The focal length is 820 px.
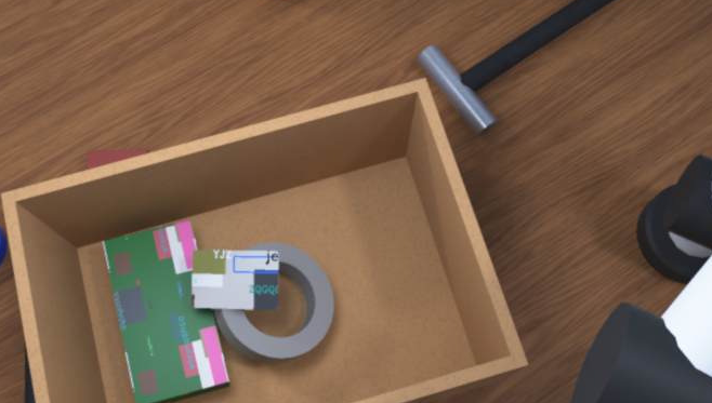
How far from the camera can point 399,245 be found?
33.72 inches

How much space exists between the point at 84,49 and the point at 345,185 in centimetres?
33.9

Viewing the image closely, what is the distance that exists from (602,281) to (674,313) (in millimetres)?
404

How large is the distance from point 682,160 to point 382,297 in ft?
1.163

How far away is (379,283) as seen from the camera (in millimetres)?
845

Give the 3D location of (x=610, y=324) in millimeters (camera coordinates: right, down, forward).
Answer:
(147, 71, 483)

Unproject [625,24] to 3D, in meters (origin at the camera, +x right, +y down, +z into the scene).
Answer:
(0.305, -0.201, 0.937)

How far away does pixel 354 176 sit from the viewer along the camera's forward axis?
0.878 m

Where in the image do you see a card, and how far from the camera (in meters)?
(235, 279), 0.765 meters

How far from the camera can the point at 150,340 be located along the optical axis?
0.782m

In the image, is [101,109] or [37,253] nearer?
[37,253]

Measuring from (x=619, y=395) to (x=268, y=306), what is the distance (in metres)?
0.388

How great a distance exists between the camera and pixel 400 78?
0.916 m

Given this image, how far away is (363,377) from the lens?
0.817m

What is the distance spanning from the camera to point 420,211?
0.868 metres

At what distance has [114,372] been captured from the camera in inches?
32.16

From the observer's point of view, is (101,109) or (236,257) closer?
(236,257)

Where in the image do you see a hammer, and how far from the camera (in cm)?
(530, 42), 90.2 cm
